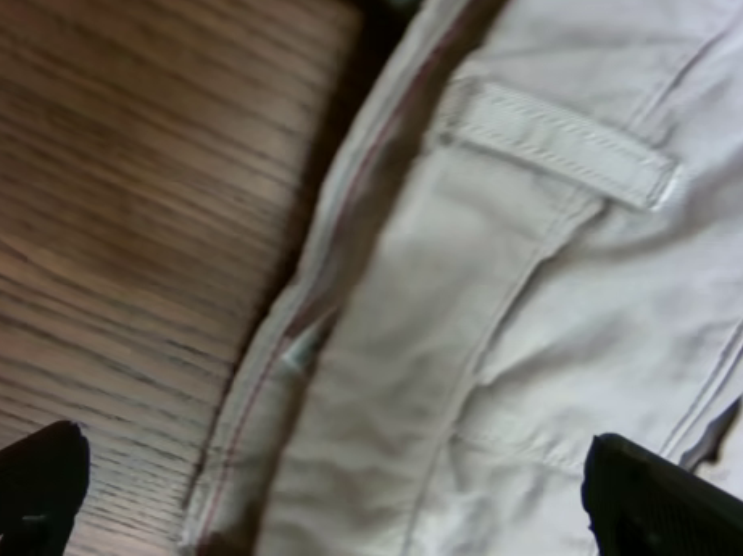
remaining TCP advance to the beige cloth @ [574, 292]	3.9 centimeters
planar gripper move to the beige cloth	right: 5.7 centimeters; up: 1.2 centimeters
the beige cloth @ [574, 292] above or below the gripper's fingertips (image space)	above
